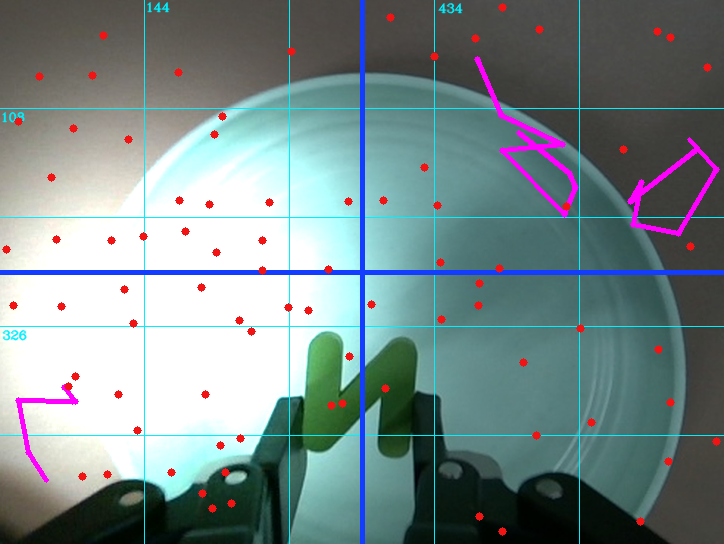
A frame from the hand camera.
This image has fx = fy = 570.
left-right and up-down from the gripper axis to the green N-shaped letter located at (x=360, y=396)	right 0.1 cm and up 1.5 cm
